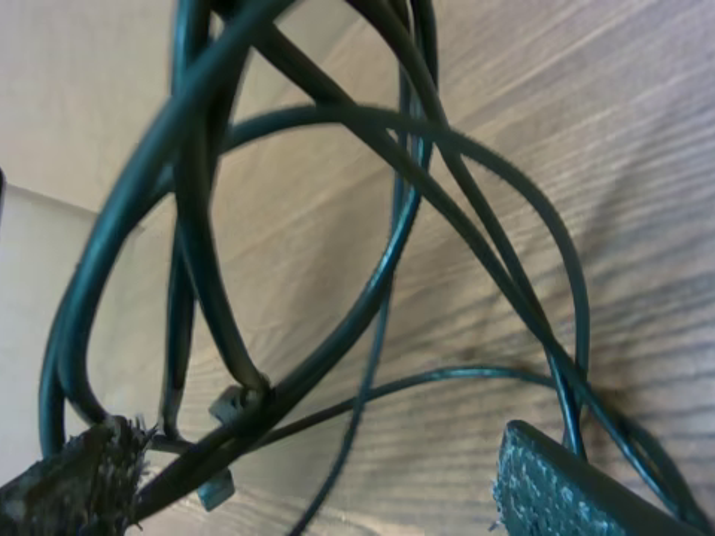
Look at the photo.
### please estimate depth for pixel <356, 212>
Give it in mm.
~336 mm

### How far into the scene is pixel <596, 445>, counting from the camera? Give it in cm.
~18.1 cm

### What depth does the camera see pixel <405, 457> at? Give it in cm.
~24.9 cm

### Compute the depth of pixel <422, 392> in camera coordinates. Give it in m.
~0.251 m

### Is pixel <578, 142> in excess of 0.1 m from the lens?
yes

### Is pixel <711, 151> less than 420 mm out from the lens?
yes

